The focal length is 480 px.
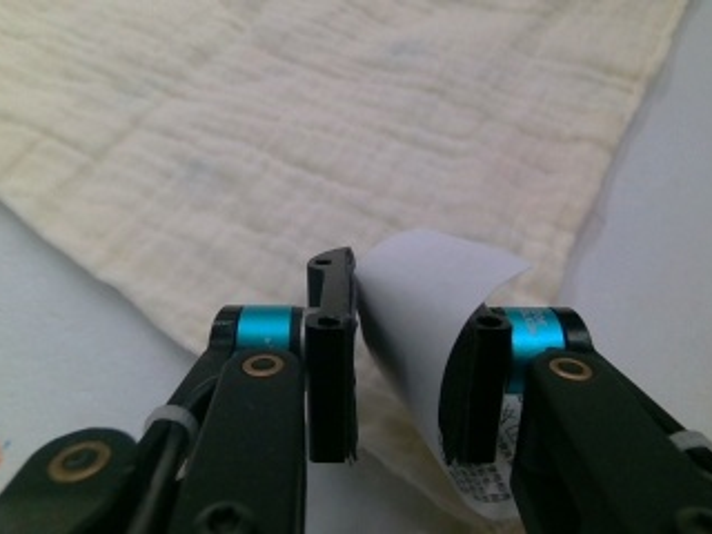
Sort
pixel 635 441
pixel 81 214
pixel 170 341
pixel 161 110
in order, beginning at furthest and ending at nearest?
pixel 161 110 > pixel 81 214 > pixel 170 341 > pixel 635 441

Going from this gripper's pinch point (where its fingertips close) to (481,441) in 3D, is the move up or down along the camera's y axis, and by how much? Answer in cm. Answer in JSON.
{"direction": "down", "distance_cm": 2.2}

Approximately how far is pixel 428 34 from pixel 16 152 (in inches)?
5.98

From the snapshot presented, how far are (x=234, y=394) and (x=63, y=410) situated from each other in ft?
0.24

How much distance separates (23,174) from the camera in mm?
148

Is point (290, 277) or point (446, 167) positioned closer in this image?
point (290, 277)

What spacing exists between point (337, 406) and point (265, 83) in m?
0.13

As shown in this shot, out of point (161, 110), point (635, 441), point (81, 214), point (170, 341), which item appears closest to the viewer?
point (635, 441)

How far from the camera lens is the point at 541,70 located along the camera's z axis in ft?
0.57

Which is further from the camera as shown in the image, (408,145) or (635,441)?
(408,145)

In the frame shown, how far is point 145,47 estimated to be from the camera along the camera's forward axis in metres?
0.18

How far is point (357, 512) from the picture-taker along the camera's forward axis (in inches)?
3.88

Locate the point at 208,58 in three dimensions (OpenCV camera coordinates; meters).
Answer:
(-0.056, -0.078, 0.178)

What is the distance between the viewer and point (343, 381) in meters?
0.07

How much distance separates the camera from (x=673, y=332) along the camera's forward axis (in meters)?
0.12

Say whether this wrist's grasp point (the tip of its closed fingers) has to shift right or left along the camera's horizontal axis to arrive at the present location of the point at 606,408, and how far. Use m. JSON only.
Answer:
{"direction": "right", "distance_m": 0.025}

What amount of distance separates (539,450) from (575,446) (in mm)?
14

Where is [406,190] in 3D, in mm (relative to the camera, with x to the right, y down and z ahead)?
(15, -23, 144)

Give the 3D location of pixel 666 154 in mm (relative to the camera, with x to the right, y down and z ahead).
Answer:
(96, -35, 152)

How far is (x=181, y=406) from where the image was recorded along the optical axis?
2.62 inches

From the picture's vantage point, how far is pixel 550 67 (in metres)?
0.17

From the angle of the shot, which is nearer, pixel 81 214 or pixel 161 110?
pixel 81 214

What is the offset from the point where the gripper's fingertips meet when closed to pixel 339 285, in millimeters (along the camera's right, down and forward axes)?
(-9, -3, -30)

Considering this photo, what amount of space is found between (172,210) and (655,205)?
0.461ft

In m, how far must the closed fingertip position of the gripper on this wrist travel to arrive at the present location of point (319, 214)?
0.04

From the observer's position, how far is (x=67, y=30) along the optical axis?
187 mm

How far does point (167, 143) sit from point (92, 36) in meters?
0.07
